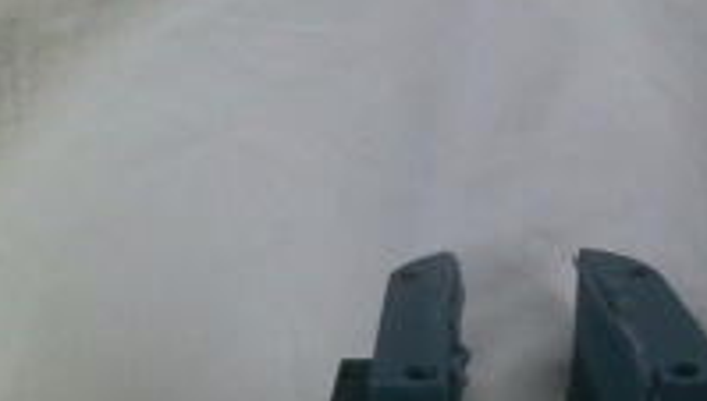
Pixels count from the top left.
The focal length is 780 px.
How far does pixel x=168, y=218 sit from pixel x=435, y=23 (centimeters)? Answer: 7.4
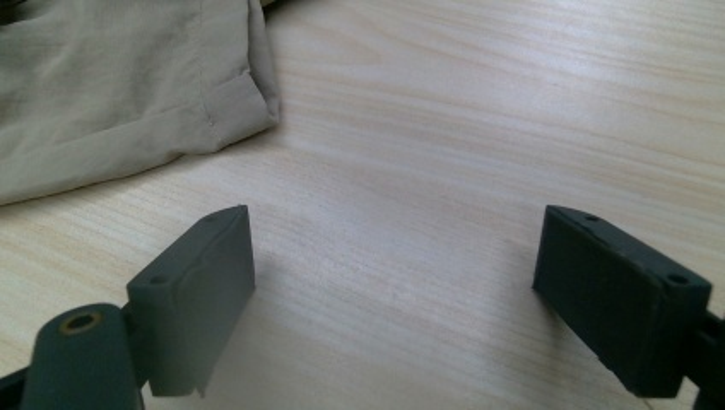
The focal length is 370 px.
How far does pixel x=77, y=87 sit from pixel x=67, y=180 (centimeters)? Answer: 4.3
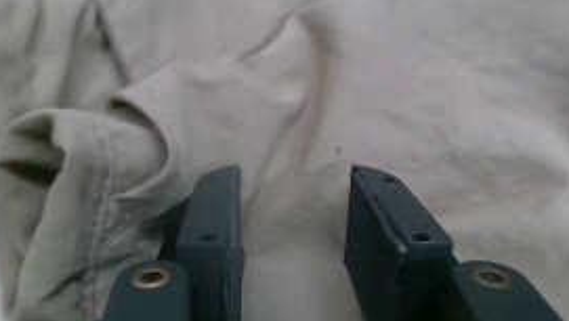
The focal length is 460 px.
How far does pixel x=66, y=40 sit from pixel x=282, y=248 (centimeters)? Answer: 8.1
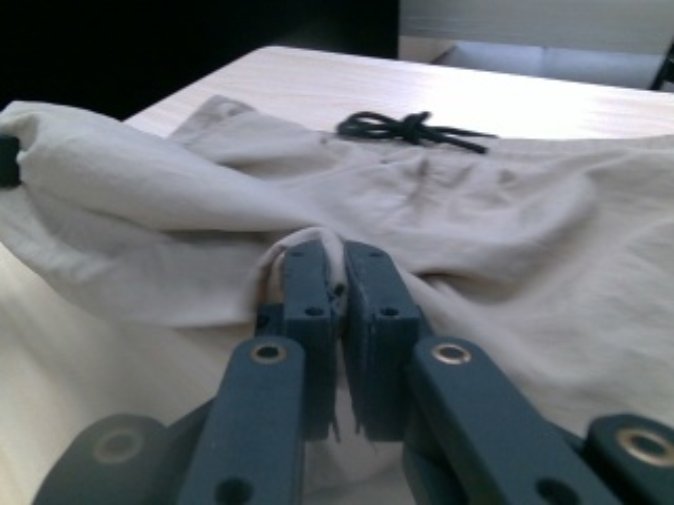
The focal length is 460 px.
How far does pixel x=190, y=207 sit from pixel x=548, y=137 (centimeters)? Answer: 29.7
